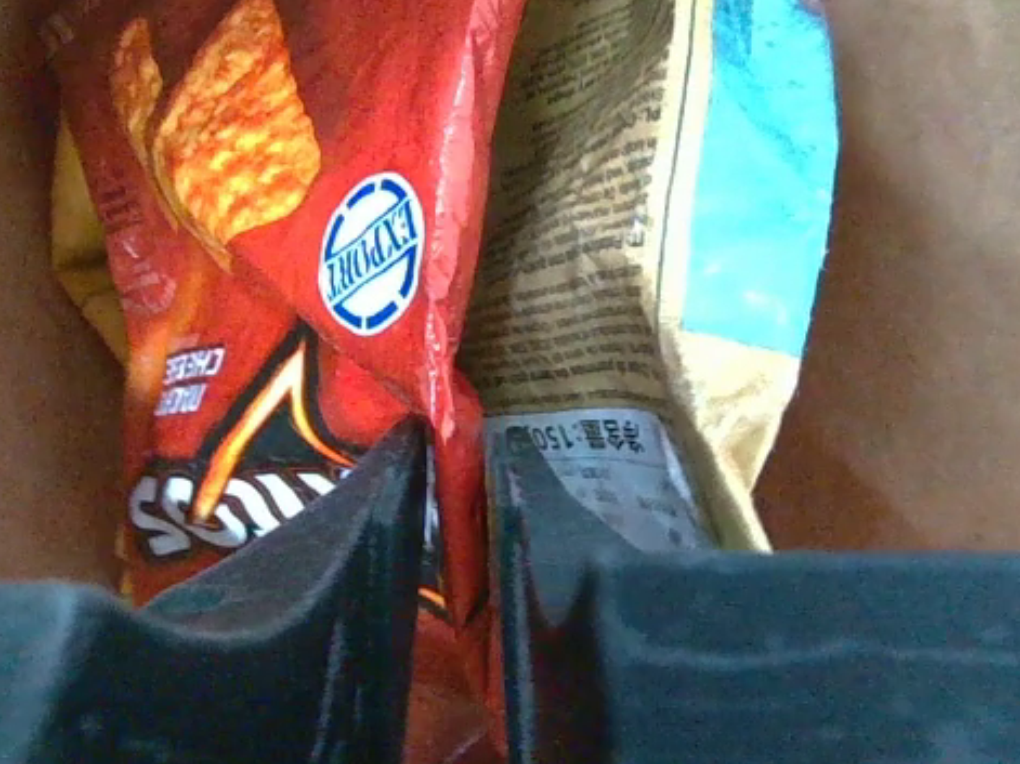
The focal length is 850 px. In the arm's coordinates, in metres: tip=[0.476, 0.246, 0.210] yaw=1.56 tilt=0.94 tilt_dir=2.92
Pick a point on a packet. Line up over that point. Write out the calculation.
Packet: pixel (284, 76)
Spot straight below the gripper: (477, 432)
Offset right in the picture ≈ -0.034 m
Offset up in the picture ≈ 0.065 m
Picture right, in the arm's axes = (cos(yaw), sin(yaw)) = (cos(1.56), sin(1.56)) = (0.011, 1.000)
Picture up, in the arm's axes = (-sin(yaw), cos(yaw)) = (-1.000, 0.011)
Move = offset right × picture right + offset up × picture up = -0.034 × (0.011, 1.000) + 0.065 × (-1.000, 0.011) = (-0.065, -0.033) m
Goal = tip + move = (0.476, 0.246) + (-0.065, -0.033) = (0.411, 0.213) m
Length of the move = √((-0.065)² + (-0.033)²) = 0.073 m
Lined up before moving (within 0.02 m)? 0.073 ≥ 0.02, so no
